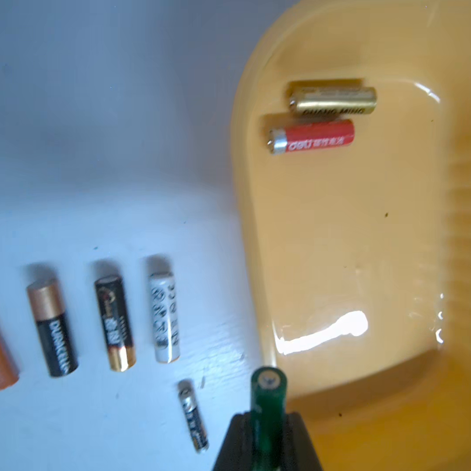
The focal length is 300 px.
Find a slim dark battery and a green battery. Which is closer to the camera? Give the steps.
Slim dark battery: pixel (45, 292), depth ≈ 14.8 cm
Green battery: pixel (267, 378), depth ≈ 8.2 cm
Compare the depths: 8.2 < 14.8
Closer to the camera: green battery
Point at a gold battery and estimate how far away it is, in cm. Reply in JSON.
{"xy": [311, 100], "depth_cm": 15.7}
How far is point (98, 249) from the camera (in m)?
0.16
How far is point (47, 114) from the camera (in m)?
0.14
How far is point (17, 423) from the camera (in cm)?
16.9
